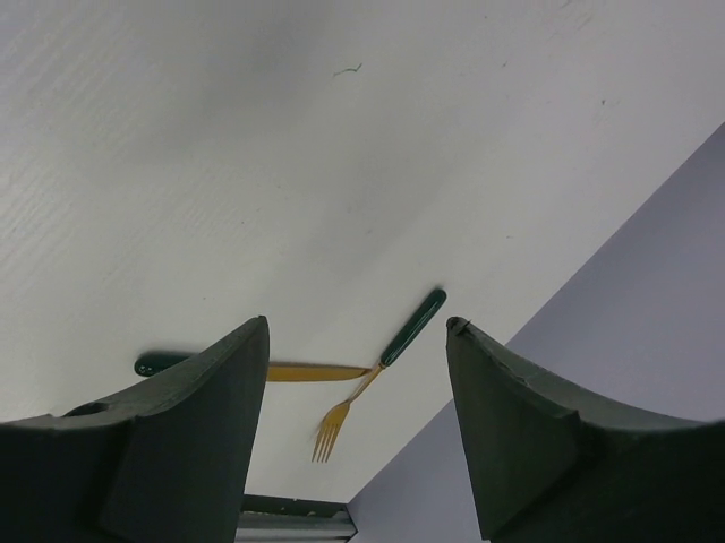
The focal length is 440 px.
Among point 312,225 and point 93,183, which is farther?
point 312,225

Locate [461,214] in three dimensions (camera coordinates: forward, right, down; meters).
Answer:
(0.339, 0.076, -0.045)

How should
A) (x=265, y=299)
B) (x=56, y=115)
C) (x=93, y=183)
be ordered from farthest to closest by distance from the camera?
1. (x=265, y=299)
2. (x=93, y=183)
3. (x=56, y=115)

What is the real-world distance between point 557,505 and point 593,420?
0.048ft

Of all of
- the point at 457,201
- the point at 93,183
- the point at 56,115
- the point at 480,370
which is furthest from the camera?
the point at 457,201

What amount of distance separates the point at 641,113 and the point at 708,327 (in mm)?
248

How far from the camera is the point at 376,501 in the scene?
1.930 ft

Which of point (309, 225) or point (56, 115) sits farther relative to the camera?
point (309, 225)

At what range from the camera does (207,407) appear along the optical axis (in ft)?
0.299

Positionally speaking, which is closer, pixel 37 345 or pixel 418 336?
pixel 37 345

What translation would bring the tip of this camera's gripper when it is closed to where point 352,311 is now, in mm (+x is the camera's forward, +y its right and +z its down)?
(187, -5, 13)

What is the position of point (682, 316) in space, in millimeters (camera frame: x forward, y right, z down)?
(486, 355, 48)

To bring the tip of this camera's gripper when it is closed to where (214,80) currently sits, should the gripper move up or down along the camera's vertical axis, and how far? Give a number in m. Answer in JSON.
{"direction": "up", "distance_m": 0.105}

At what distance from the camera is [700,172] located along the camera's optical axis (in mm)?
538

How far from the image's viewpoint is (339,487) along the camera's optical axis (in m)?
0.486

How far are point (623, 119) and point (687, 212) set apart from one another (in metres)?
0.231

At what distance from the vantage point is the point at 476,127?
0.978ft

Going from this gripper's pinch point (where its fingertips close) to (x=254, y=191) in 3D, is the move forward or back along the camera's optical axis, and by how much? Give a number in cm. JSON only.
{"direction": "forward", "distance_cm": 9.2}

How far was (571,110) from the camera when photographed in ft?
1.108

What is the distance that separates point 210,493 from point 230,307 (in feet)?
0.632

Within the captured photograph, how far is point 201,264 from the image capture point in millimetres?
250

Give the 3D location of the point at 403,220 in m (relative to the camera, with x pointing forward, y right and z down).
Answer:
(0.311, 0.029, -0.037)

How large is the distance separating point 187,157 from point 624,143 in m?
0.379

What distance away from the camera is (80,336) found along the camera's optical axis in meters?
0.237

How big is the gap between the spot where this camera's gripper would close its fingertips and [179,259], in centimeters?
13.6

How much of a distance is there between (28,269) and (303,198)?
0.140 metres

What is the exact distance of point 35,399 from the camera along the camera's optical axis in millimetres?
244
